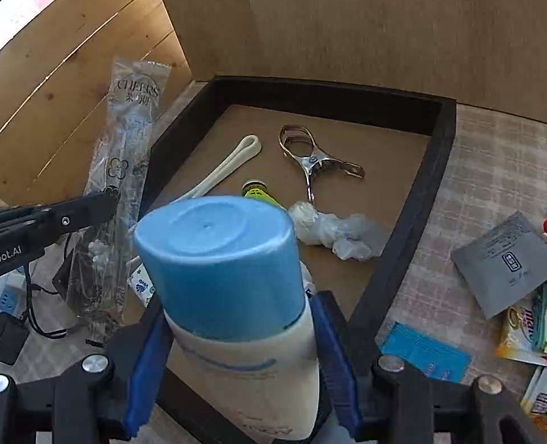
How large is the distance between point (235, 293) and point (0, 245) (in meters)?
0.116

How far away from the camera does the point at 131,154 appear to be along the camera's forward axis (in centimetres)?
21.4

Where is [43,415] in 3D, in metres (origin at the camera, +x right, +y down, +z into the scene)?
(-0.053, 0.047, 0.060)

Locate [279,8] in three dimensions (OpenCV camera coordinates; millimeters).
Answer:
(12, -265, 375)

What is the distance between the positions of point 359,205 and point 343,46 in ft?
0.650

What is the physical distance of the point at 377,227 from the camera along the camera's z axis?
0.277 meters

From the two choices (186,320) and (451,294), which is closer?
(186,320)

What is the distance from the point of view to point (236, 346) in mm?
94

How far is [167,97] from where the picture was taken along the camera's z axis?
0.549 meters

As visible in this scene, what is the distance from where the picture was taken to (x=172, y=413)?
0.724 ft

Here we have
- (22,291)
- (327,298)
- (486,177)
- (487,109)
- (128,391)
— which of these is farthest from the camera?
(22,291)

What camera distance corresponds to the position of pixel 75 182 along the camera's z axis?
0.465 meters

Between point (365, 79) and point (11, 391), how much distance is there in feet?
1.412

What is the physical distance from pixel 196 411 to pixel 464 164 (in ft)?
1.055

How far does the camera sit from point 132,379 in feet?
0.243

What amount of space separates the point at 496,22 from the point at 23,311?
0.675 m

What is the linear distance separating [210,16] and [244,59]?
0.083 m

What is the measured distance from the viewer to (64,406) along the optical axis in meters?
0.058

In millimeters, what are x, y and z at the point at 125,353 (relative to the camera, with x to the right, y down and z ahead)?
(-39, 36, 82)

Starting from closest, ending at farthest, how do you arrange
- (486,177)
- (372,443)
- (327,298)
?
(327,298) → (372,443) → (486,177)

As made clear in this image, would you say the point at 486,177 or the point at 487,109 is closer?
the point at 486,177

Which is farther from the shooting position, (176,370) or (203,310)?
(176,370)

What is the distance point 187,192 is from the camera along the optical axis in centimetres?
39.0
